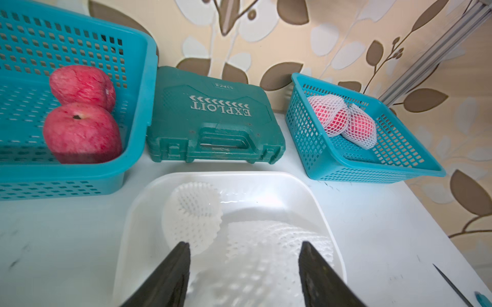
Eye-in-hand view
[INFO] left or right from the jaws to the white plastic tub seen at (260, 195): Right
[INFO] the white plastic tub seen at (260, 195) approach depth from fingertips: 164 millimeters
[INFO] sideways offset of the bare red apple seen at (79, 83) from fingertips: Left: 224 millimeters
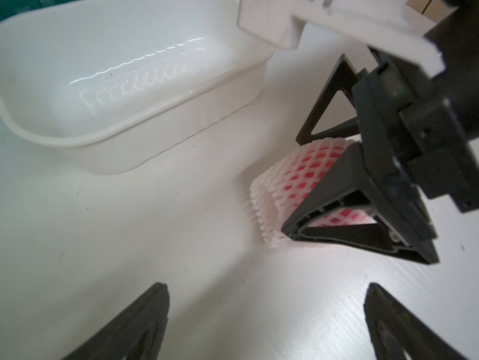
[INFO] left or right from the jaws to the white tub seen at (109, 78): Left
[INFO] the white tub seen at (109, 78) approach depth from fingertips: 204 millimeters
